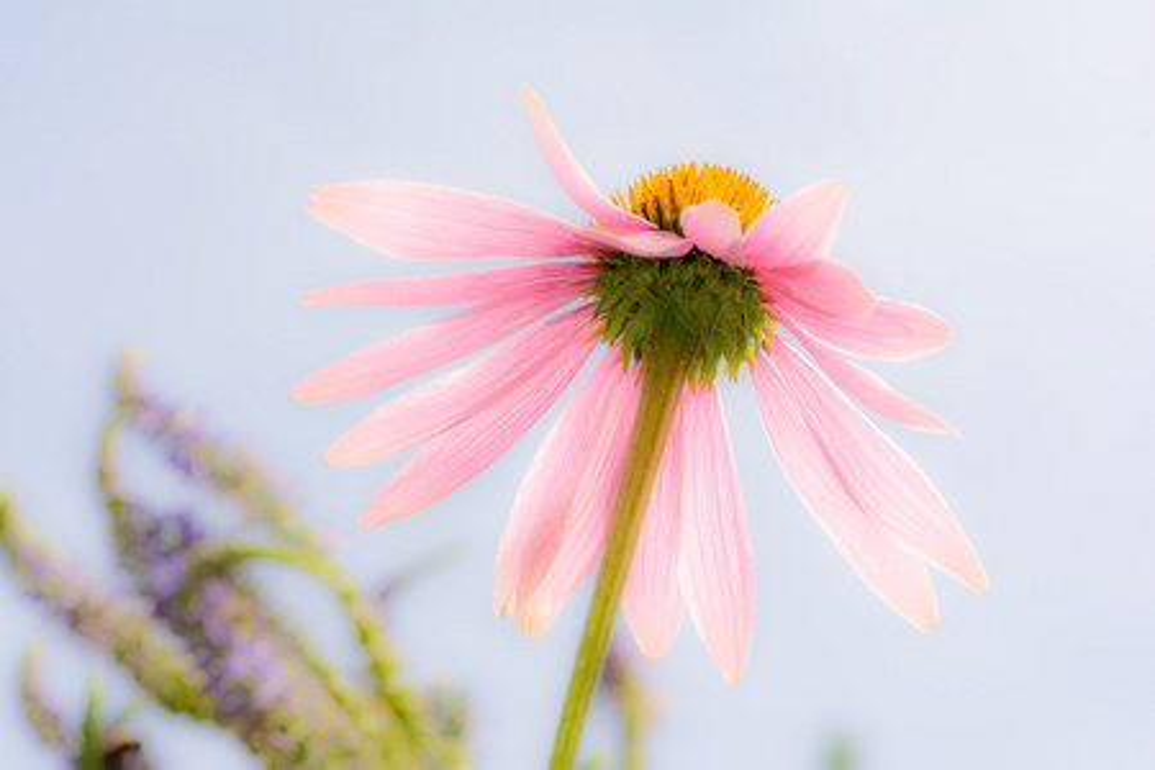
the pink petal @ <465, 224> depth estimate: 201 mm
measured depth of the point at <799, 229>: 189 mm
viewer distance to the yellow pollen disc: 244 mm
the pink coneflower camera distance: 215 mm
line length the point at <460, 283> to the pink petal @ <465, 224>: 14 mm
